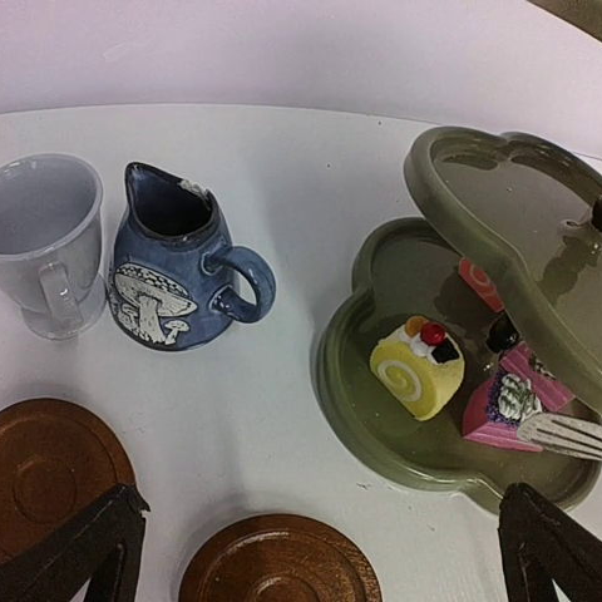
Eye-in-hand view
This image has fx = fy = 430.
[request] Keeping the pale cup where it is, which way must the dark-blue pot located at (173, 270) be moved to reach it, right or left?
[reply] Left.
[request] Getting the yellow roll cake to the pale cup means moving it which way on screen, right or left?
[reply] Left.
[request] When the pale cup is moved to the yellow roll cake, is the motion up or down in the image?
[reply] Down.
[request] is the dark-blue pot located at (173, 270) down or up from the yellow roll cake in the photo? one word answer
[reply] Up.
